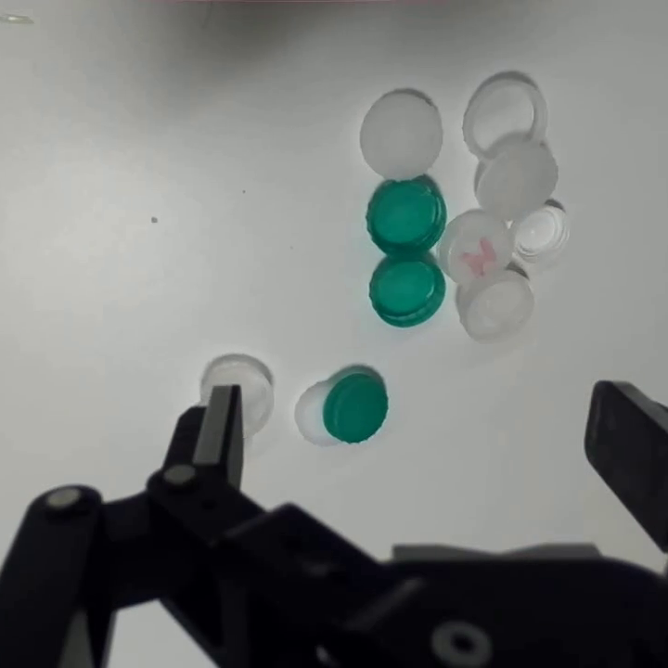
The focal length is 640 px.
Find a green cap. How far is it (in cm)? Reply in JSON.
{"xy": [406, 207], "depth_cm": 32.4}
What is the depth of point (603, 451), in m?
0.157
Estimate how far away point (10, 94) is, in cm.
27.1
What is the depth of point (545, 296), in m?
0.369
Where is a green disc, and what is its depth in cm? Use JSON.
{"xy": [357, 400], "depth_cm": 36.0}
